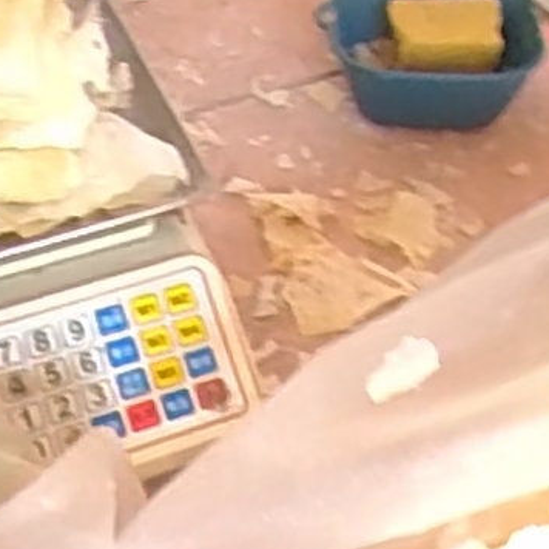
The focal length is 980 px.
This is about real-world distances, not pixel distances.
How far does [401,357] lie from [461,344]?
2.6 cm

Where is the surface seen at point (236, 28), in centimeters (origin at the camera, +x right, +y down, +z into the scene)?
(-3.0, -19.7, 80.3)

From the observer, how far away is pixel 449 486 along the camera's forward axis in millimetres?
370

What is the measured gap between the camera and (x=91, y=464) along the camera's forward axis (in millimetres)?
386

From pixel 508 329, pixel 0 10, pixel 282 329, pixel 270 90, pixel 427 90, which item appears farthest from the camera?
pixel 270 90

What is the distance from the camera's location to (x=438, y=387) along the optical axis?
38.9cm

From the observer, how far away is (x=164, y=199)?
51.4 cm

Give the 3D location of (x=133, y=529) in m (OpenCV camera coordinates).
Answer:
(-0.055, 0.100, 0.382)

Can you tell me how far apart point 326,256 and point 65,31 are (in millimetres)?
214

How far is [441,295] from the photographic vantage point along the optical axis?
415 mm

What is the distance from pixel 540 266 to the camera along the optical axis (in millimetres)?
412

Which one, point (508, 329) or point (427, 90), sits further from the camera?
point (427, 90)

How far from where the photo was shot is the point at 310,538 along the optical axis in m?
0.38

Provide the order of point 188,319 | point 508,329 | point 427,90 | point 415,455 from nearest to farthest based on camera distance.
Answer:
point 415,455 < point 508,329 < point 188,319 < point 427,90

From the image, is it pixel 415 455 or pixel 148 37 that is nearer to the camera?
pixel 415 455

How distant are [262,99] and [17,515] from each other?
1.436 ft

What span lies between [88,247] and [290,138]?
0.767 ft

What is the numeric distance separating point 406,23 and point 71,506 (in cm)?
47.2

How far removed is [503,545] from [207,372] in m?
0.17

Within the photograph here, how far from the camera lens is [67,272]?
0.51 metres

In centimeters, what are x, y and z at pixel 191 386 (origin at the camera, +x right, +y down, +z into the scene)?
(-4.2, 5.7, 49.9)

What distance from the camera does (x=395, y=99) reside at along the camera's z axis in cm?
67.8

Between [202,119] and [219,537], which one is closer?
[219,537]
